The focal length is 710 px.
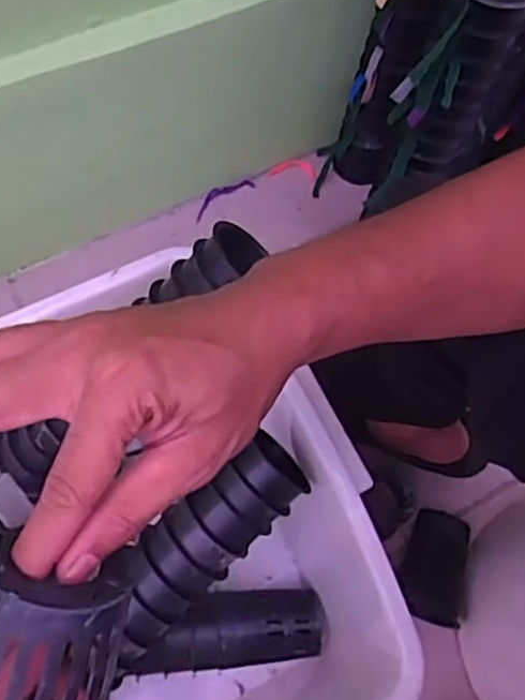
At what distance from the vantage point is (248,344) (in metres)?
0.294

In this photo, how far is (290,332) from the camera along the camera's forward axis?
1.006 feet

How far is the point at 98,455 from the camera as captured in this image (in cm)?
26.1

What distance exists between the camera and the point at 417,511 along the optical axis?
0.846m

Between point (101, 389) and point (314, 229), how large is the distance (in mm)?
775

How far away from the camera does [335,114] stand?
977 mm

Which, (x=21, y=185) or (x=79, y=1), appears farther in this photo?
(x=21, y=185)

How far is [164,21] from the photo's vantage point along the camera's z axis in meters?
0.673

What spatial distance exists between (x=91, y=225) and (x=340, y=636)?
56.3cm

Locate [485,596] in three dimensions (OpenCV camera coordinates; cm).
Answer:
(22.3, 23.9, 78.1)

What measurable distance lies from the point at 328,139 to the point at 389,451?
0.455 meters

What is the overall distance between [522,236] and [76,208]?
2.199 feet

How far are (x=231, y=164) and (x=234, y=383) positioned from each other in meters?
0.751

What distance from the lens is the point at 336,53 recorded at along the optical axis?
85.1 cm

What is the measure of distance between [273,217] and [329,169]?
0.115 meters

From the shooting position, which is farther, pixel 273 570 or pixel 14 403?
pixel 273 570

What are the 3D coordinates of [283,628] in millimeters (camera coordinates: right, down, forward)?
(19, 262, 754)

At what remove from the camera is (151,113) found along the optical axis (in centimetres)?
79.6

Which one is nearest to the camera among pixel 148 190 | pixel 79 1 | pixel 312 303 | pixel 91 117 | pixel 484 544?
pixel 312 303

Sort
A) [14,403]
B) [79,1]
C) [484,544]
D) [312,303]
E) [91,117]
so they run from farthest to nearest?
[484,544], [91,117], [79,1], [312,303], [14,403]

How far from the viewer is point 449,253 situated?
0.338 m

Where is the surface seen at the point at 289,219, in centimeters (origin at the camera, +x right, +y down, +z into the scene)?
(3.8, -18.9, 99.5)
